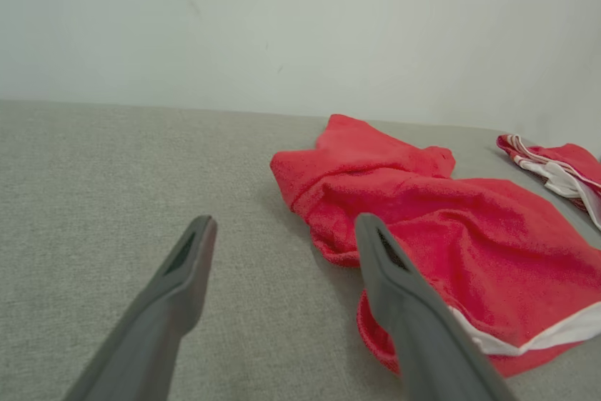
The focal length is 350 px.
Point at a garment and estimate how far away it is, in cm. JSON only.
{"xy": [536, 290], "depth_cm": 23.6}
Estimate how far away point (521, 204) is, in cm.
24.9
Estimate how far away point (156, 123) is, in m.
0.341
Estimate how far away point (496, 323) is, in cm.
20.2
